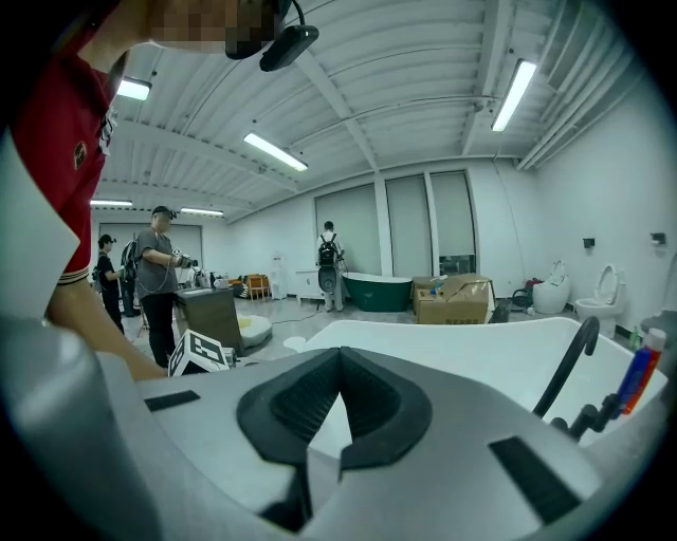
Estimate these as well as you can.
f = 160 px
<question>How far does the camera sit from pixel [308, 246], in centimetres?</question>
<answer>Around 397 cm.</answer>
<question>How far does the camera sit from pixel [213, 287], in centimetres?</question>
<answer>Around 149 cm.</answer>
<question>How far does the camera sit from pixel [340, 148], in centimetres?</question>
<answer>Around 251 cm.</answer>
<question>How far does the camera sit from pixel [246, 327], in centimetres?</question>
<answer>Around 194 cm.</answer>
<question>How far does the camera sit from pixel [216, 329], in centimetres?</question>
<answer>Around 128 cm.</answer>
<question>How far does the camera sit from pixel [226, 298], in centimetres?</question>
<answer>Around 141 cm.</answer>
